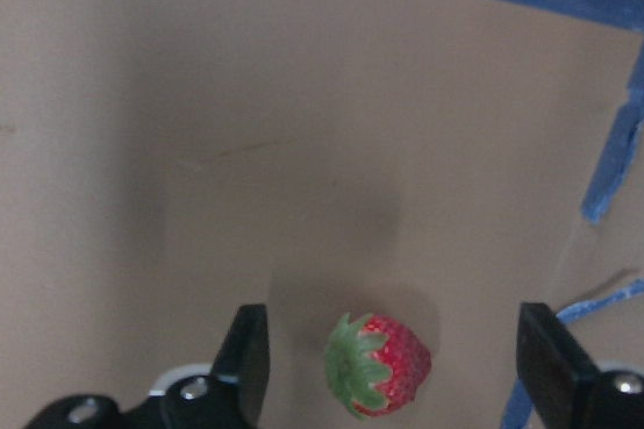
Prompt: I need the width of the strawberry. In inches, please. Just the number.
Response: 1.2

